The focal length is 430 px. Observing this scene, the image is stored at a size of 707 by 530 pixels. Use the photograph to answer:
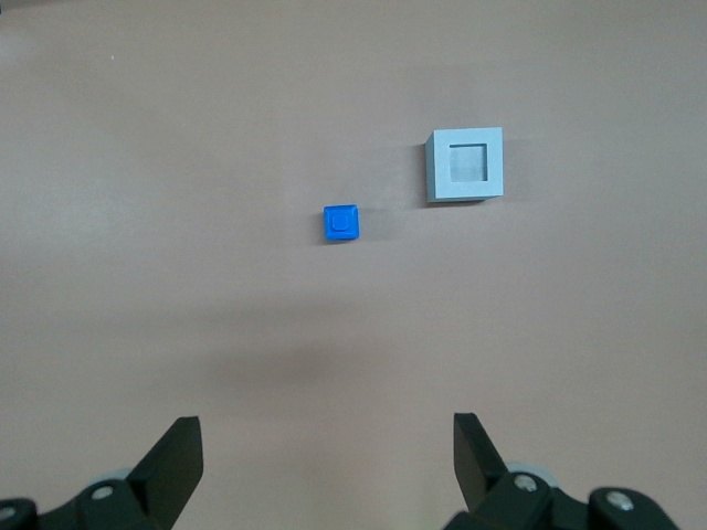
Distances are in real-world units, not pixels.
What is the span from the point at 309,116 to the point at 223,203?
187mm

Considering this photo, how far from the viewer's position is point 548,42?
2.055ft

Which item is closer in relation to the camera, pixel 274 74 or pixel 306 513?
pixel 274 74

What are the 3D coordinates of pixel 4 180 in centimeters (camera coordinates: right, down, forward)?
(-54.8, -13.2, 65.4)

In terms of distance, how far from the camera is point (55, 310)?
669 mm

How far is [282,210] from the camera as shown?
0.652 metres

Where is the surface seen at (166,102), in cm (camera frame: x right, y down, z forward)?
(-29.2, -24.9, 64.1)

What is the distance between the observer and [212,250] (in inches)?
25.92

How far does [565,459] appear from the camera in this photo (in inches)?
26.63

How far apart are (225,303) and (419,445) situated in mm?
381

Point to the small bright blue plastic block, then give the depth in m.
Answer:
[343, 224], 0.578 m

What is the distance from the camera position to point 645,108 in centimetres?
63.2

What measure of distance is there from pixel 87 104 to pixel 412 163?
503 mm

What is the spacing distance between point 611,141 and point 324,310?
506mm

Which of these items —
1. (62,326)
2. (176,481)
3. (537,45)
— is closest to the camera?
(176,481)

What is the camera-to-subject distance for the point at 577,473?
67.8 centimetres

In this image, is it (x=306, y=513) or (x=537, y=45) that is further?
(x=306, y=513)

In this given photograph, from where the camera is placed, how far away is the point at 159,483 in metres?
0.110
